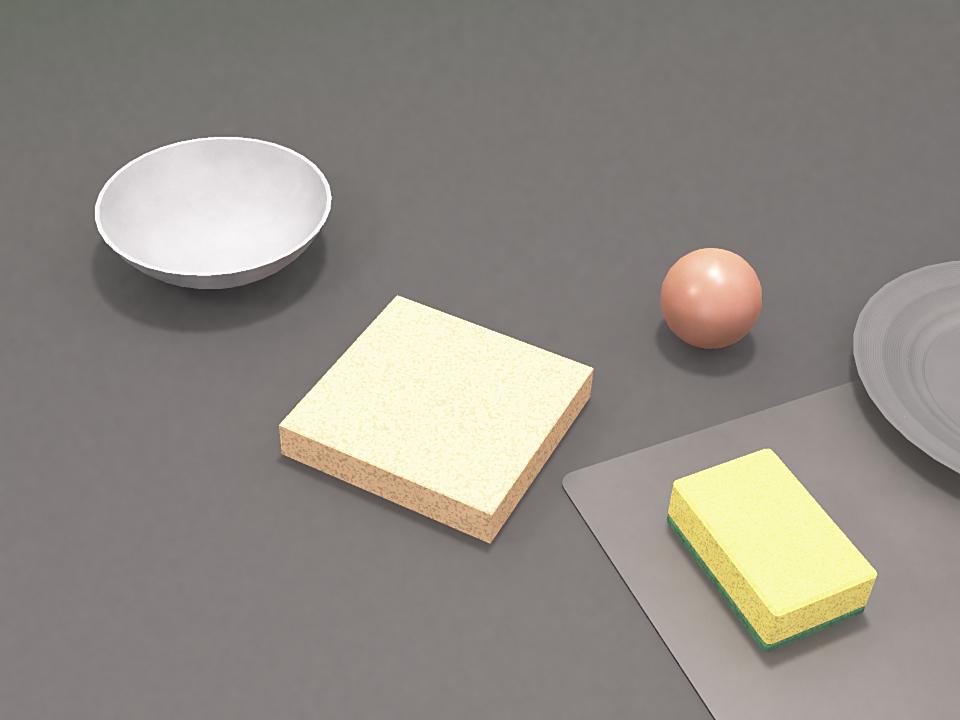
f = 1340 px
Q: For this image, determine the depth of the box near <438, 416>. Reply in plain English.
A: Along the camera's viewing axis, the box near <438, 416> is 81.4 cm out.
Q: What's the length of the vector from the ball near <711, 298> to the bowl near <213, 211>? Reply in plain English.
A: The estimated distance from the bowl near <213, 211> to the ball near <711, 298> is 37.7 cm.
Q: Is the gap between the camera and the ball near <711, 298> smaller than 200 cm? (Y/N)
A: Y
Q: Which one's further back, the sponge near <769, 549> or the bowl near <213, 211>? Reply in plain English.
A: Between the sponge near <769, 549> and the bowl near <213, 211>, the one lying at greater depth is the bowl.
